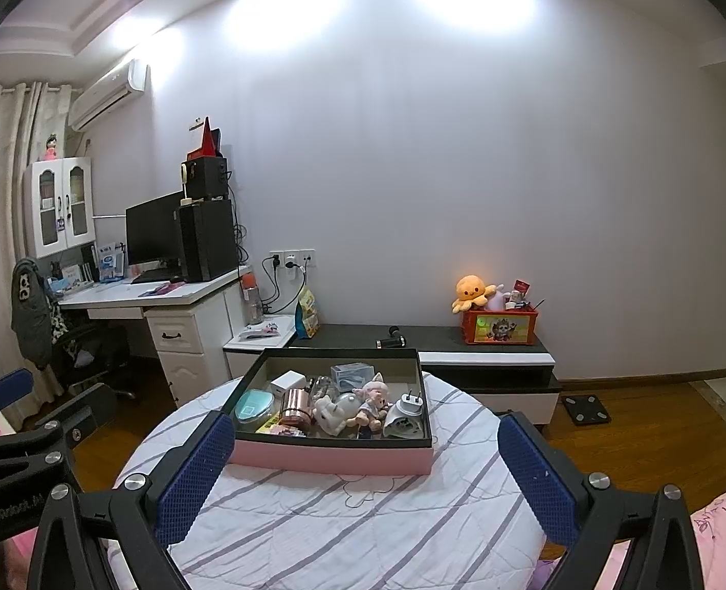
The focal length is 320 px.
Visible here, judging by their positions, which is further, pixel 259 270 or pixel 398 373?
pixel 259 270

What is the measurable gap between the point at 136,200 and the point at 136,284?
628 mm

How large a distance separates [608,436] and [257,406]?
5.455 ft

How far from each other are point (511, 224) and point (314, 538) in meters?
1.505

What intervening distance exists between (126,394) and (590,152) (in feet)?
10.016

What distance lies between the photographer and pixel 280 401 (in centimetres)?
49.5

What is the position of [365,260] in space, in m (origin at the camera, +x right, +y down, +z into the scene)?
(0.012, -0.170, 1.557)

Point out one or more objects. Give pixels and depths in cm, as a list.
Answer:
- pink box [334, 459]: 33.8 cm
- pig doll [374, 396]: 40.6 cm
- round table [345, 538]: 25.2 cm
- low black cabinet [438, 339]: 142.1 cm
- copper cup [296, 406]: 41.6 cm
- red toy box [501, 328]: 131.3 cm

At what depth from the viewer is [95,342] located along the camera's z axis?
1385mm

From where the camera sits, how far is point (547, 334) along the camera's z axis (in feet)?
4.924

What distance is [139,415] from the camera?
4.718 feet

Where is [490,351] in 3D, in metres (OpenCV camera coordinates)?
(0.556, 0.236, 1.276)

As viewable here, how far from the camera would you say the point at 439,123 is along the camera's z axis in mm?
1319

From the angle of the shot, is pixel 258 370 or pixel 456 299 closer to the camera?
pixel 258 370

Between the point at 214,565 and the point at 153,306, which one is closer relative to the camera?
the point at 214,565

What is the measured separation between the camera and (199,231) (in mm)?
1291

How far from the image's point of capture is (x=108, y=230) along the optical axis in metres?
1.775

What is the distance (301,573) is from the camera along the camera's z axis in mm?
208
